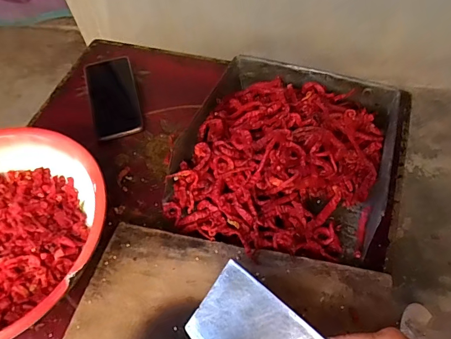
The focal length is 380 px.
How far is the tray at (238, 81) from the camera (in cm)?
53.6
